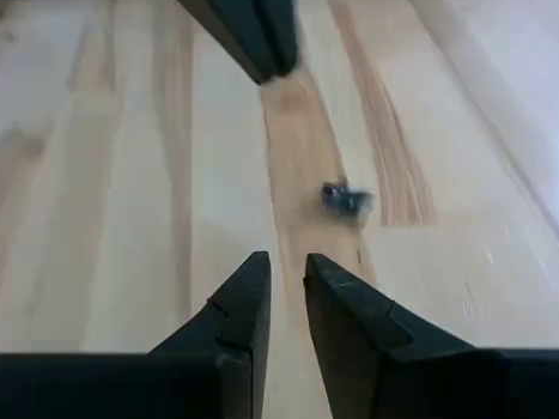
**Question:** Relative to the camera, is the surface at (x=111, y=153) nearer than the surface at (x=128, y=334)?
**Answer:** No

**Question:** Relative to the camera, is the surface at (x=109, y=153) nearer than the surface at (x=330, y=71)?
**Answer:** Yes

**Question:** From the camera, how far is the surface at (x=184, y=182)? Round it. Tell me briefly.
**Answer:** Close to 22 centimeters.

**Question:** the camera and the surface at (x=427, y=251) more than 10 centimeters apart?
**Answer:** Yes

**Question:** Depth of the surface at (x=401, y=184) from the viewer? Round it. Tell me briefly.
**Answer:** The surface at (x=401, y=184) sits about 22 centimeters away.

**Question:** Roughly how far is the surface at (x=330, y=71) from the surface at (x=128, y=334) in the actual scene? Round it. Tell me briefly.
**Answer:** Roughly 22 centimeters in a straight line.

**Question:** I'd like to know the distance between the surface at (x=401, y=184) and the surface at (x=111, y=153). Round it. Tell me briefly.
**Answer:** Just about 17 centimeters.

